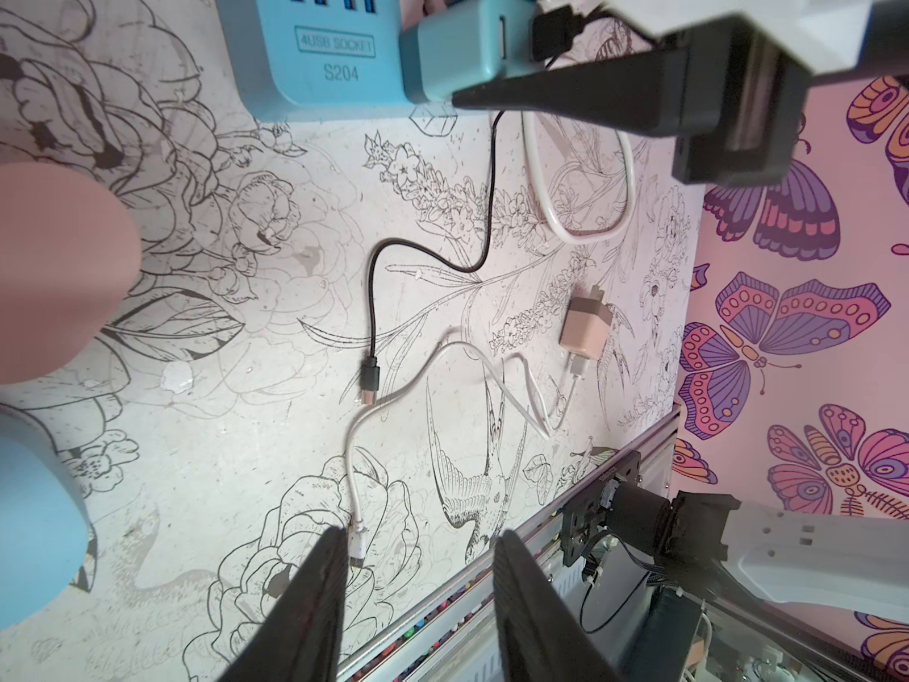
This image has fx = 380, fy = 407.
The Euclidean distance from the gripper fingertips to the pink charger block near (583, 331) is 11 in.
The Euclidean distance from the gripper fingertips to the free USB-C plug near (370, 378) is 5 in.
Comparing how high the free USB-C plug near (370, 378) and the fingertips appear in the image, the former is higher.
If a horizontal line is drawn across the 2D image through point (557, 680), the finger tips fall above it.
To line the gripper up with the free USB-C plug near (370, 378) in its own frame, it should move 1 in to the left and 1 in down.
